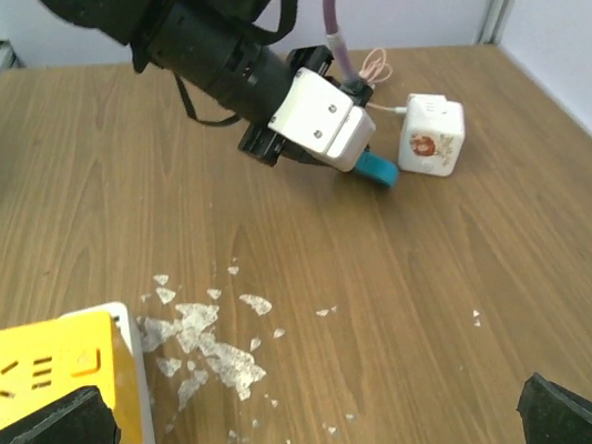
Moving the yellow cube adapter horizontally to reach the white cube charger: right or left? Right
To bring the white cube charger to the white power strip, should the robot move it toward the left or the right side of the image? Left
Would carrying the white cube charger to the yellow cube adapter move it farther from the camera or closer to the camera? Closer
